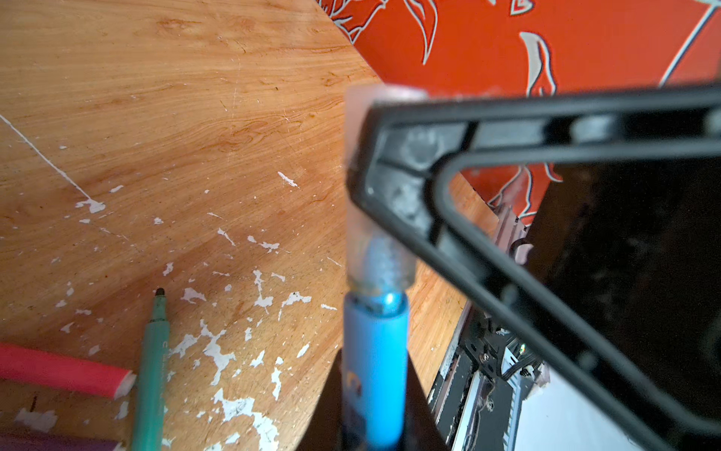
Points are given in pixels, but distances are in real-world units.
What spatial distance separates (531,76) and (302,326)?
0.594 m

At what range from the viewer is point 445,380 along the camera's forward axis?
1.035 feet

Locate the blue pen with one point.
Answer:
[376, 363]

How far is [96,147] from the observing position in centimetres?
23.4

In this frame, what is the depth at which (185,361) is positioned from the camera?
0.198m

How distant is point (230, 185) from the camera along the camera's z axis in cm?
28.4

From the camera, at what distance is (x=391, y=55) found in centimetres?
63.9

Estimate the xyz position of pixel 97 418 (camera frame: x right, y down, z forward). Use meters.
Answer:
(-0.175, 0.122, 0.164)

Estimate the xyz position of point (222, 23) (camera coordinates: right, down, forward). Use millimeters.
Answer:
(-228, -284, 398)

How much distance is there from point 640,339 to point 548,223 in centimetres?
3.4

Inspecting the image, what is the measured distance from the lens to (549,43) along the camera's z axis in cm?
47.2

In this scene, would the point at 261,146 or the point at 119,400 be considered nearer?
the point at 119,400

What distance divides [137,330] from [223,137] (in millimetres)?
205

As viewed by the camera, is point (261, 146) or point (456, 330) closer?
point (261, 146)

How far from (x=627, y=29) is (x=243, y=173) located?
2.081 feet

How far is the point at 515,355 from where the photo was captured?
39.6cm

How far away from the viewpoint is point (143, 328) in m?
0.194

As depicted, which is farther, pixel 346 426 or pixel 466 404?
pixel 466 404
